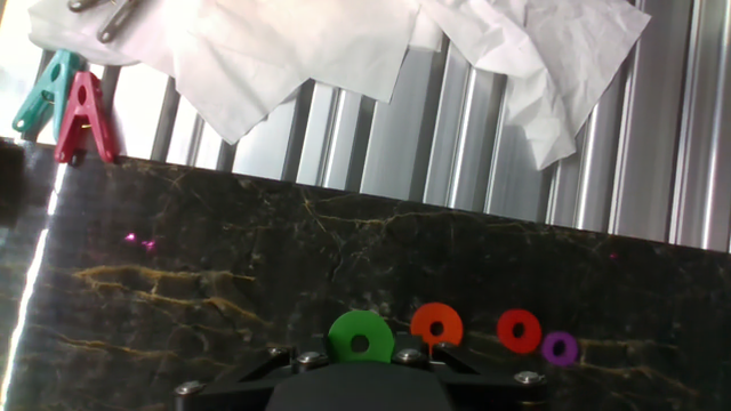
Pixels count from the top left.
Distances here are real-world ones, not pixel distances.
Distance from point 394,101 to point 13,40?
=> 24.0 centimeters.
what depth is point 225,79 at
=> 32.1 centimeters.
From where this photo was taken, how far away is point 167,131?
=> 31.8 centimeters.
